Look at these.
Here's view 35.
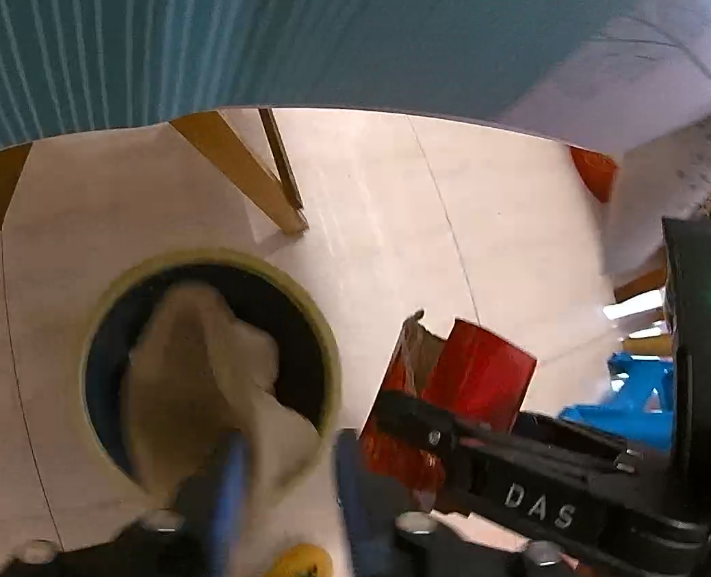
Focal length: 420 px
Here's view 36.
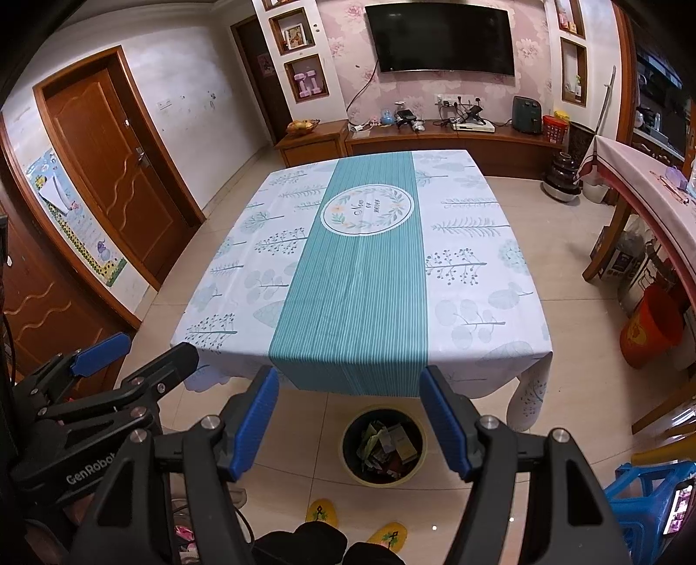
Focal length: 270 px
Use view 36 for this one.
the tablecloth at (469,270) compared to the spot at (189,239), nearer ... tablecloth at (469,270)
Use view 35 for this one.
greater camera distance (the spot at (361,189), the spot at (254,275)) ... spot at (361,189)
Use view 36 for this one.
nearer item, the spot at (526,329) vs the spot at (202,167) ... spot at (526,329)
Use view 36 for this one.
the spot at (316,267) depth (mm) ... 467
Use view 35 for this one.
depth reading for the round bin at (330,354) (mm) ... 364
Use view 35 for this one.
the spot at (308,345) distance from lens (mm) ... 387
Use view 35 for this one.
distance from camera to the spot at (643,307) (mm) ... 1092
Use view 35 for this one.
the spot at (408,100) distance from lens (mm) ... 120
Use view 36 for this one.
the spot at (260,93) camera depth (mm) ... 2574
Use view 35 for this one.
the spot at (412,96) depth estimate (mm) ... 118
